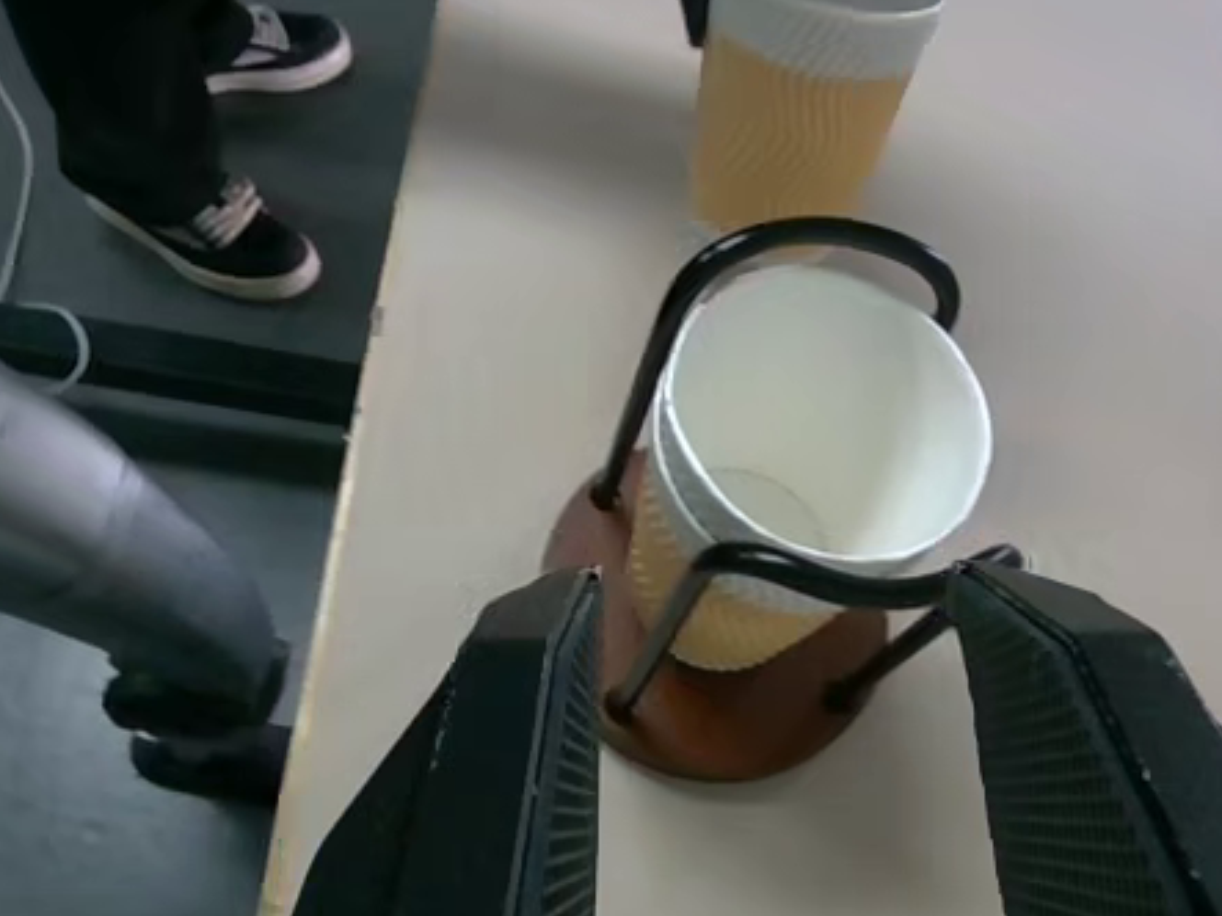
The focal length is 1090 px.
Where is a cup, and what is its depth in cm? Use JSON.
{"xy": [820, 37], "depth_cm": 30.3}
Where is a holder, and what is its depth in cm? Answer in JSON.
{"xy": [685, 721], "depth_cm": 30.6}
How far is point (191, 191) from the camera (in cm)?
113.0
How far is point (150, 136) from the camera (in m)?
1.06
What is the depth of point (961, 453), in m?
0.24
